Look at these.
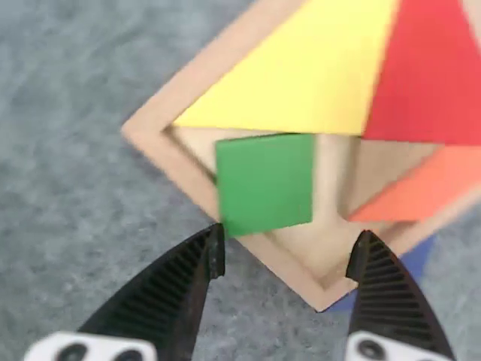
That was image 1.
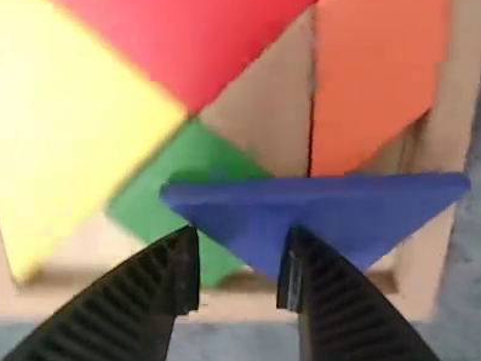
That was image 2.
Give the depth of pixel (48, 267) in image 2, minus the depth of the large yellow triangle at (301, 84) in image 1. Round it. 3 cm.
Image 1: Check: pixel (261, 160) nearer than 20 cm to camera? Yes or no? Yes.
